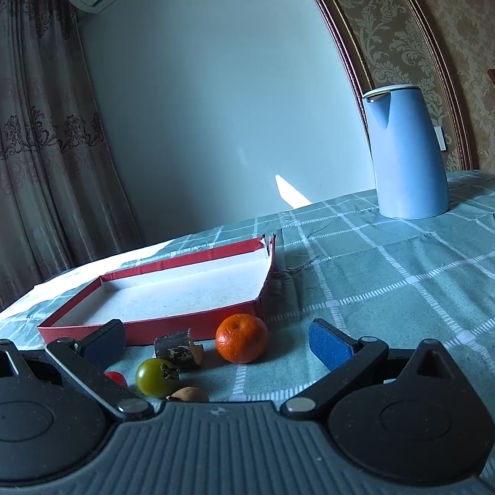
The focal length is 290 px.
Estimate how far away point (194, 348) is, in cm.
23.2
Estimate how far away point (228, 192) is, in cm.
123.6
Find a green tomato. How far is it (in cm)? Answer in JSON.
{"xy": [155, 373], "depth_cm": 20.0}
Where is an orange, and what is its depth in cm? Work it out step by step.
Pixel: (242, 337)
Opposite edges: (215, 338), (268, 338)
Apparent span = 268 - 215 = 53 px
Actual span ≈ 4.2 cm
Depth = focal length · actual span / apparent span = 290 · 4.2 / 53 = 23.0 cm
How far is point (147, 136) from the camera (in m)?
1.30
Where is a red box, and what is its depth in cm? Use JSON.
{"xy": [194, 291], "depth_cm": 39.4}
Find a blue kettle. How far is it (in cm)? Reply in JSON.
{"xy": [405, 150], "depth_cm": 36.5}
